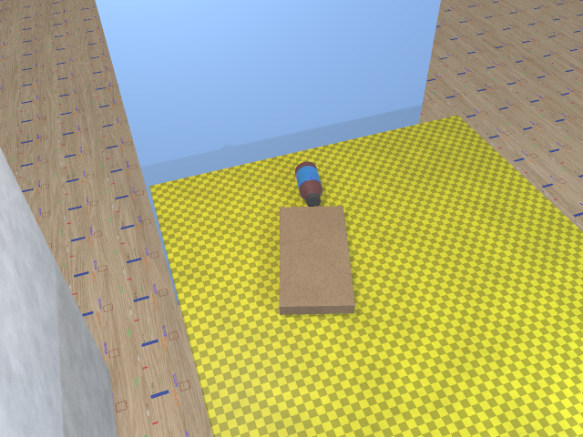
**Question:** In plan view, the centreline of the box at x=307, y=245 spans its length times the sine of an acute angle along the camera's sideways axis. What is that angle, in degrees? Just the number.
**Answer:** 0

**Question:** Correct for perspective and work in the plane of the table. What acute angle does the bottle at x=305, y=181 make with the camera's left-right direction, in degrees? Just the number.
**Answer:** 82

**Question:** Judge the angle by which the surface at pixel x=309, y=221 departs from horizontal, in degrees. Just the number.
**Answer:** 0

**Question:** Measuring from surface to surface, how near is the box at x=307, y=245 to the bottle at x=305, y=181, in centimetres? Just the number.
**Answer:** 0.9

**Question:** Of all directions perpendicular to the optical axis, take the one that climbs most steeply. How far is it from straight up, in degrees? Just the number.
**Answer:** 44

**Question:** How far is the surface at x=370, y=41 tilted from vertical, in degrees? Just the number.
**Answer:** 0

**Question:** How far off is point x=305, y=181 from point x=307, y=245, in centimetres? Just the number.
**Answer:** 16.3

